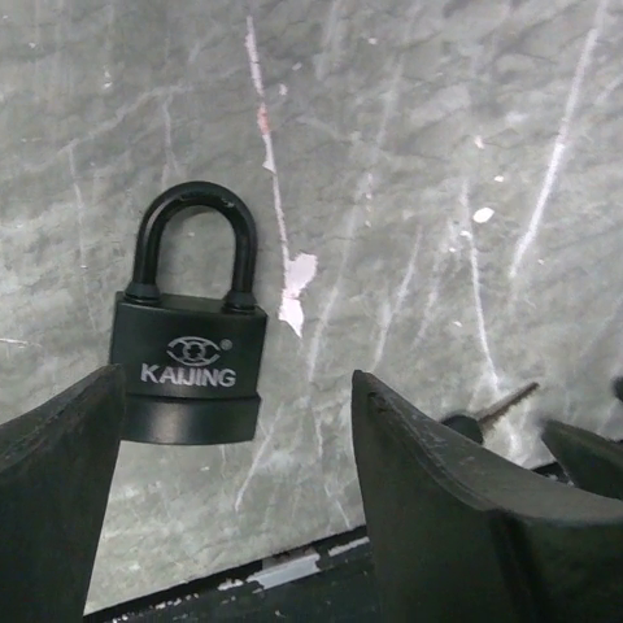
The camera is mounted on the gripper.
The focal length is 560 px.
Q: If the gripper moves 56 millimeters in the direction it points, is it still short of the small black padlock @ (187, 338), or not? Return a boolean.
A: false
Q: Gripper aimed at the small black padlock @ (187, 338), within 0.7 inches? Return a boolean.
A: false
